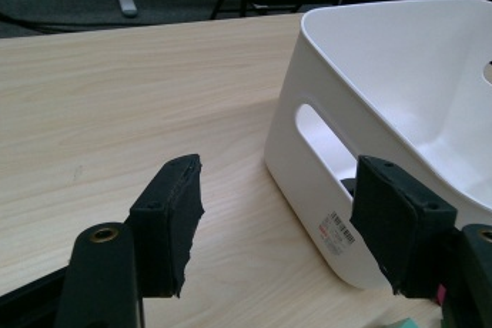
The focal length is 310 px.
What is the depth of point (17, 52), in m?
0.346
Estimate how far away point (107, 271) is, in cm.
6.2
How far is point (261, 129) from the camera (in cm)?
34.7
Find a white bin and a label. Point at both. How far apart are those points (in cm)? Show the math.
White bin: pixel (390, 97), depth ≈ 37.1 cm
Label: pixel (337, 237), depth ≈ 22.7 cm
Gap across the image ≈ 16.9 cm
Depth gap = 37.1 − 22.7 = 14.4 cm
Total distance = √(gap across the image² + depth gap²) = √(16.9² + 14.4²) = 22.2 cm
